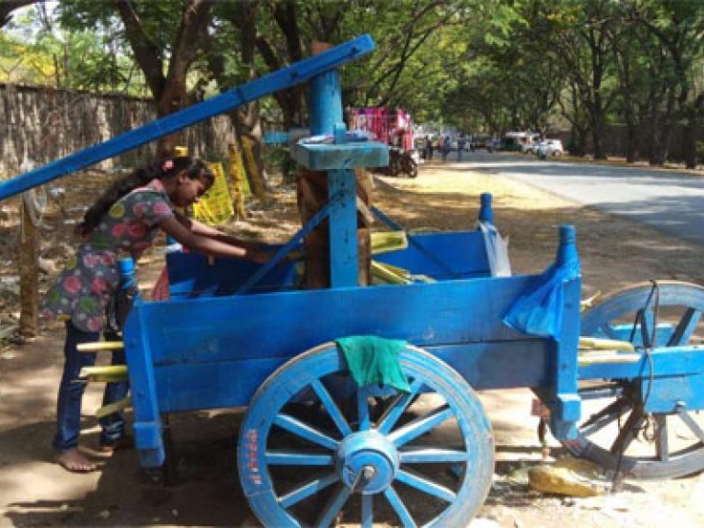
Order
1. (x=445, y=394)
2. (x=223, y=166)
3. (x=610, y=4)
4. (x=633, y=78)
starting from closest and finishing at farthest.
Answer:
(x=445, y=394)
(x=223, y=166)
(x=610, y=4)
(x=633, y=78)

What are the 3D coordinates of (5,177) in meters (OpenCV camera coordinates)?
(-6.34, -1.60, 13.36)

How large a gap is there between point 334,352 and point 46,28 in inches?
384

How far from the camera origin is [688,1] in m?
23.7

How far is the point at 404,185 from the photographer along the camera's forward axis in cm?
1926

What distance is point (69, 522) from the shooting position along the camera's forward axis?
2.83 m

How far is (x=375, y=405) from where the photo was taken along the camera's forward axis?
3437mm

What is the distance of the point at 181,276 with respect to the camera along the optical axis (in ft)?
11.7

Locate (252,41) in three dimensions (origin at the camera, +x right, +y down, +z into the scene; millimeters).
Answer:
(-1639, -3663, 12449)

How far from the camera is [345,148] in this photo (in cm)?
250

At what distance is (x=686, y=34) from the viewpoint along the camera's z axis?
2846cm

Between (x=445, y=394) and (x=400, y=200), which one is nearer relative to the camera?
(x=445, y=394)

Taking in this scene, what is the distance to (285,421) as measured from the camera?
2536 mm

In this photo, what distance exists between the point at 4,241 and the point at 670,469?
753 cm

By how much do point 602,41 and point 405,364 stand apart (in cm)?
3604

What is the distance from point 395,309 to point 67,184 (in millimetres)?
11992

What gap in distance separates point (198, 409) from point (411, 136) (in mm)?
25090

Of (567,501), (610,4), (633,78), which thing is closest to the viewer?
(567,501)

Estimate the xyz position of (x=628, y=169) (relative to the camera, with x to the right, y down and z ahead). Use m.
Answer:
(9.04, -3.13, 26.45)

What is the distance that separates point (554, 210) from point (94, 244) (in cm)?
1114

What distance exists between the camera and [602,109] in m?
41.6

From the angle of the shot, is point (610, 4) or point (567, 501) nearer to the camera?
point (567, 501)

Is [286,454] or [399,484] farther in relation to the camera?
[399,484]
